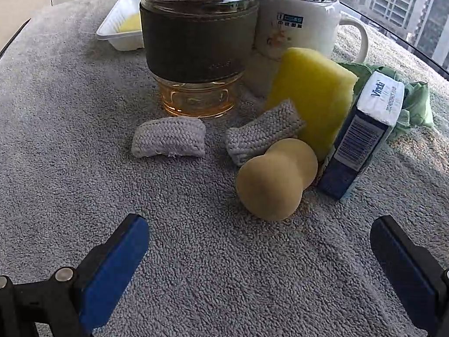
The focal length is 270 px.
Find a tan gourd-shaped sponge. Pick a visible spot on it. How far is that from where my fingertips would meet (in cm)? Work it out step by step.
Where the fingertips would meet: at (257, 211), depth ≈ 13.1 cm
Tan gourd-shaped sponge: at (271, 182), depth ≈ 14.2 cm
Ahead = object depth - fingertip depth = 14.2 - 13.1 = 1.1 cm
Right of the fingertips ≈ 0.7 cm
Down from the fingertips ≈ -1.3 cm
Total distance = √(ahead² + right² + down²) = √(1.1² + 0.7² + (-1.3)²) = 1.8 cm
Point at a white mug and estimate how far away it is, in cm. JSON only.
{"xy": [287, 22], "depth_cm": 19.5}
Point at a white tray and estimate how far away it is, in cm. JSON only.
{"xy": [125, 6], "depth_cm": 36.0}
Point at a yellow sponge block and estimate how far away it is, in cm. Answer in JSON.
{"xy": [319, 87], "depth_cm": 16.9}
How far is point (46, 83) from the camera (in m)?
0.23
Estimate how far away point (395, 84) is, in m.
0.15
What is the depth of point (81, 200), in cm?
14.9
